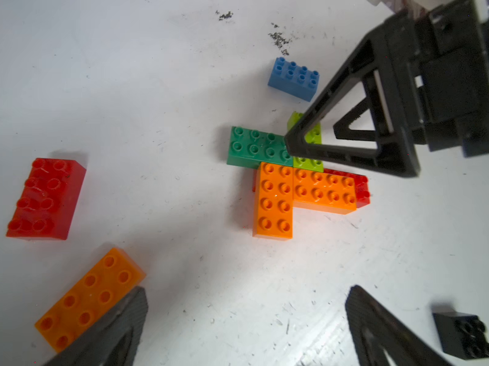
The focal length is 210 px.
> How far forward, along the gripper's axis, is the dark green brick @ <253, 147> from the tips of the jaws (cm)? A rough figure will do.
13
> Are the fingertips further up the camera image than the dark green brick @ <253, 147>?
no
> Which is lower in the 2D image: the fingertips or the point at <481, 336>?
the point at <481, 336>
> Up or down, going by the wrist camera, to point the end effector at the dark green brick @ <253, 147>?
up
